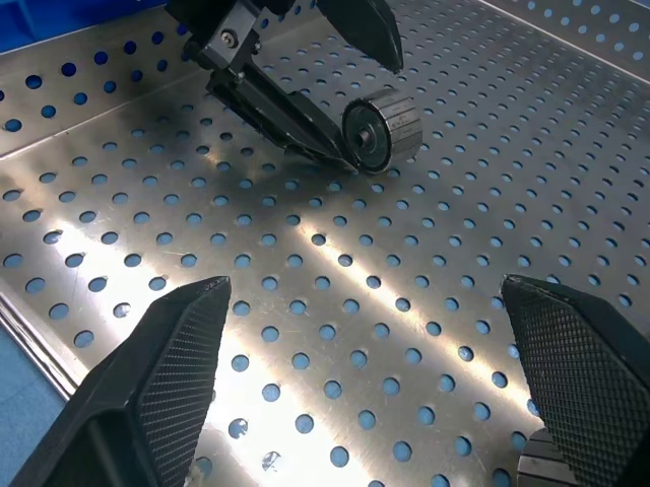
Q: Tell me if the metal roller at 382,124 is wider than 9cm. (yes/no)
A: No
